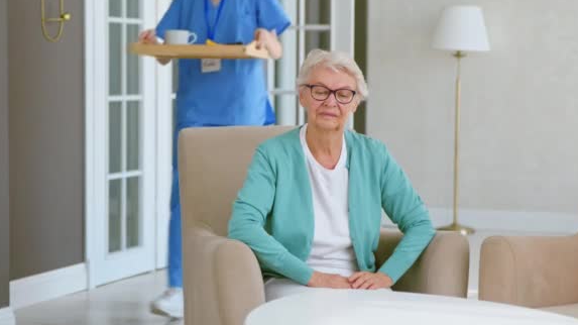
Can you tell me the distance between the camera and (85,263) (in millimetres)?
6997

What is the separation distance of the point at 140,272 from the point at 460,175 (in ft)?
10.9

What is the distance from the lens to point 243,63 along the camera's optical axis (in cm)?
589

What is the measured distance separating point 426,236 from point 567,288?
50cm

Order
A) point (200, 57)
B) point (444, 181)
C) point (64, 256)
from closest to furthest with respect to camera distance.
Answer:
point (200, 57) → point (64, 256) → point (444, 181)

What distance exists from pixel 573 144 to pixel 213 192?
6190mm

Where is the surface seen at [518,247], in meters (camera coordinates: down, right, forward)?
(0.22, 0.59, 3.91)

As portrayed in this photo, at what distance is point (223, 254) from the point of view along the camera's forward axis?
3.50 meters

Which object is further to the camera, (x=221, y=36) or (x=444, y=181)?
(x=444, y=181)

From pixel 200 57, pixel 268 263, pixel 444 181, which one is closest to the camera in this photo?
pixel 268 263

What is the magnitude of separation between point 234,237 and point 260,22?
2217 millimetres

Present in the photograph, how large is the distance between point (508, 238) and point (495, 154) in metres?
6.34

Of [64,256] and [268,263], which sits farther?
[64,256]

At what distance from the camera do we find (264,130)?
4.33 m

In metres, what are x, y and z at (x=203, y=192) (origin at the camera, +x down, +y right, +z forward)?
(0.08, -0.23, 4.13)

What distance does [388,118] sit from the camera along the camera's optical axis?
1046 centimetres

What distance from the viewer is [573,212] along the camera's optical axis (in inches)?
394

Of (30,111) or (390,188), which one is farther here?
(30,111)

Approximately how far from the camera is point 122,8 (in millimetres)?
7454

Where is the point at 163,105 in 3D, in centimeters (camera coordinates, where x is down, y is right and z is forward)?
(-30, -65, 791)

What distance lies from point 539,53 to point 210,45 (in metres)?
4.80

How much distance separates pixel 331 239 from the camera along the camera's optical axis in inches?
153

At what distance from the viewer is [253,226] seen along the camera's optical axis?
3.70 meters
